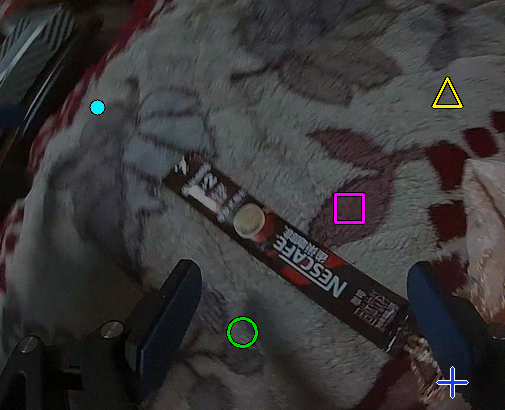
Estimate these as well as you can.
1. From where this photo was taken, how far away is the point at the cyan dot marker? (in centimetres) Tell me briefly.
About 23.5 cm.
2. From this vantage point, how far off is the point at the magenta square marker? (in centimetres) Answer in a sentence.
The depth is 15.2 cm.
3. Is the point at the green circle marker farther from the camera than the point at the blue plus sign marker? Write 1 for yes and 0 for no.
1
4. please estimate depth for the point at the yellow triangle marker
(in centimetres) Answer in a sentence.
The camera is 15.9 cm from the point at the yellow triangle marker.
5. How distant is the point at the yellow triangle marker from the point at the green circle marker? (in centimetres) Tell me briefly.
approx 17.8 cm
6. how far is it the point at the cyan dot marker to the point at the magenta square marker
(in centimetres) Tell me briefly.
Approximately 21.1 cm.
